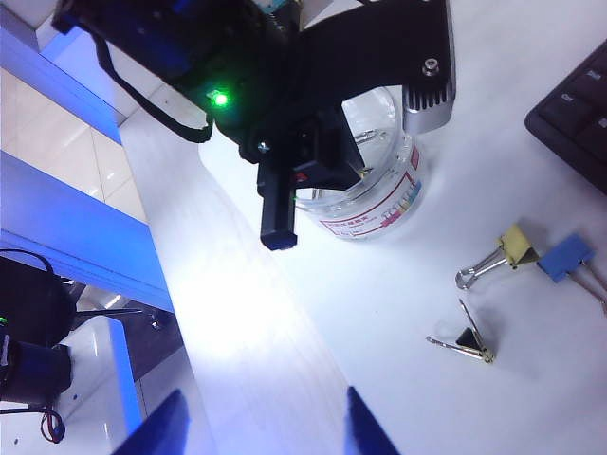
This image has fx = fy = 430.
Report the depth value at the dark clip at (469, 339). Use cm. 23.4 cm
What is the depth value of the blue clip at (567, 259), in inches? 9.5 in
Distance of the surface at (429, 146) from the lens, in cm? 32.2 cm
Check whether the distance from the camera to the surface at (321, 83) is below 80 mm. no
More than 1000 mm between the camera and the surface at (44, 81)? no
